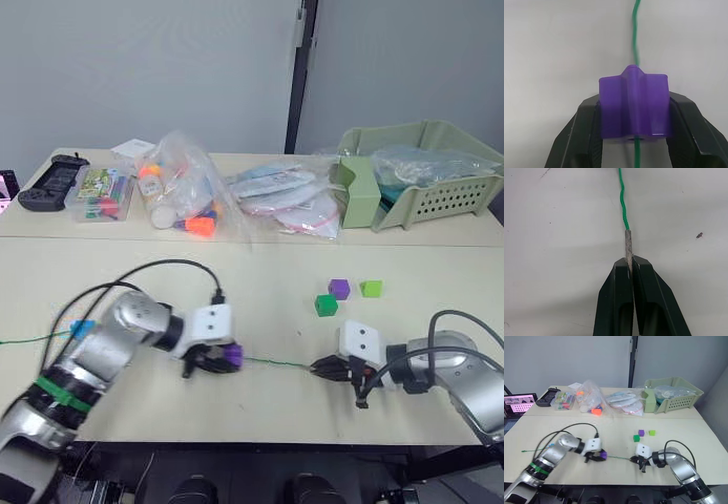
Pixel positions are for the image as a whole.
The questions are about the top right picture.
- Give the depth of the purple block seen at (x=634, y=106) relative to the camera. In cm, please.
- 7 centimetres
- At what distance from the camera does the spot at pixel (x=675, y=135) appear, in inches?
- 3 inches
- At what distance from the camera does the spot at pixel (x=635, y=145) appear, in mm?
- 87 millimetres
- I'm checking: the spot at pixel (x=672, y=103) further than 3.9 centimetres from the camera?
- yep
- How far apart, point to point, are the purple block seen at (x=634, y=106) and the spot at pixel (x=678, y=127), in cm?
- 2 centimetres
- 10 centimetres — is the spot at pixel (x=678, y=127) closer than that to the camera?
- yep
